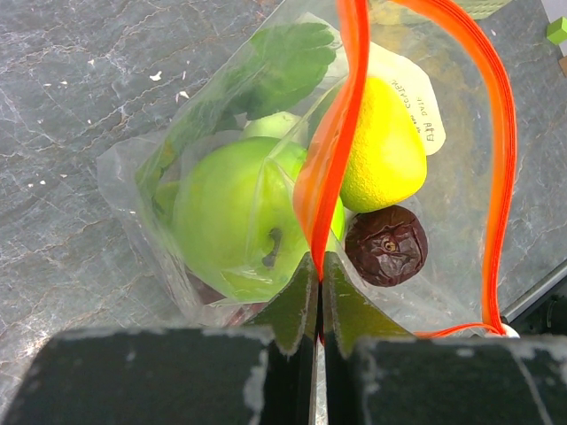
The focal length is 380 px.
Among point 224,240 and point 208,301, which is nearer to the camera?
point 224,240

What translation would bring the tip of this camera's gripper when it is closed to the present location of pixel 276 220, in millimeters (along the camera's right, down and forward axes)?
(-18, -15, 17)

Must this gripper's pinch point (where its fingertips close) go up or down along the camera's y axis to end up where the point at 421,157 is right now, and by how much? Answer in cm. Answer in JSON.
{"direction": "up", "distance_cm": 5.0}

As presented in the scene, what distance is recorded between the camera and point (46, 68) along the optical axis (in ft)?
0.991

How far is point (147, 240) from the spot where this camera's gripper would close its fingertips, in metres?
0.197

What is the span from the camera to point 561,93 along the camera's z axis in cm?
53.8

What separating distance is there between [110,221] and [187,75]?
0.138 meters

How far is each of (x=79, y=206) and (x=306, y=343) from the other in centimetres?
27.1

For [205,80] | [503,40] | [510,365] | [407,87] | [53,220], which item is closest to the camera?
[510,365]

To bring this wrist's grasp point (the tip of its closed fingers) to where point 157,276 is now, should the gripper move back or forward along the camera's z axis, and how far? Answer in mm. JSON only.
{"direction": "forward", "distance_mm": 156}

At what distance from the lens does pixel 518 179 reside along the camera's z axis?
1.545 ft

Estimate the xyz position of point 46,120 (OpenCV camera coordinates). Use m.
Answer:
(-0.170, -0.066, 0.296)

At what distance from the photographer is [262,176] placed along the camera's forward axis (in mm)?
166

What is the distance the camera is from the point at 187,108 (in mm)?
325

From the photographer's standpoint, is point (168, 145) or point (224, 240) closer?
point (224, 240)

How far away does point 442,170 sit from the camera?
0.425m

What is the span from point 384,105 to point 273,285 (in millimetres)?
107

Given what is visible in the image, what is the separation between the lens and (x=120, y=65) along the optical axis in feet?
1.052

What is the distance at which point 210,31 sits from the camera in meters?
0.352

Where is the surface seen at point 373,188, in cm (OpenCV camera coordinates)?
(4.8, -1.3, 20.0)

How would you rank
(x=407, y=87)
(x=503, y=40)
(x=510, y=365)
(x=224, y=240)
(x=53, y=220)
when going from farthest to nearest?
(x=503, y=40), (x=53, y=220), (x=407, y=87), (x=224, y=240), (x=510, y=365)

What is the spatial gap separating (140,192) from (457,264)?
33.0cm

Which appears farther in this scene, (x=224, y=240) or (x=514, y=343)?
(x=224, y=240)

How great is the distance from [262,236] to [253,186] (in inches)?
0.87

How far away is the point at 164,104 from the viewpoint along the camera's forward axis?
0.328 metres

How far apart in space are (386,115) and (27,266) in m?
0.256

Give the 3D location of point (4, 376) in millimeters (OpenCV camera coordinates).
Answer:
(-177, 105, 265)
